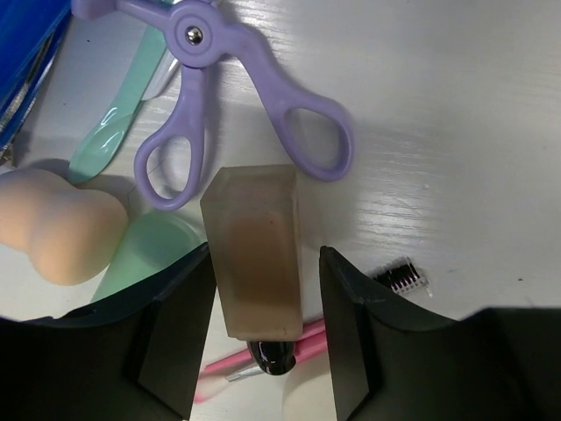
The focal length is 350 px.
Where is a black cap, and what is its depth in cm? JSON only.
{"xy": [273, 358], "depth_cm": 15.4}
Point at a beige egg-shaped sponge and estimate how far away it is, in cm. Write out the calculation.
Location: (53, 230)
Endpoints: (37, 271), (70, 184)
Apparent size = sqrt((70 - 37)^2 + (271 - 184)^2) = 93 px
Real size: about 3.5 cm
Depth = focal length * real size / apparent size = 350 * 3.5 / 93 = 13.2 cm
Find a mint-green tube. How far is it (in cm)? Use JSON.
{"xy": [112, 141], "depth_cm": 13.6}
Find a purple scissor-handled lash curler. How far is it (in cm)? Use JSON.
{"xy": [271, 84], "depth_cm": 12.0}
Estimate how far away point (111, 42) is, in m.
0.12
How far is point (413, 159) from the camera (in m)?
0.13
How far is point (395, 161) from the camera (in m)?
0.13
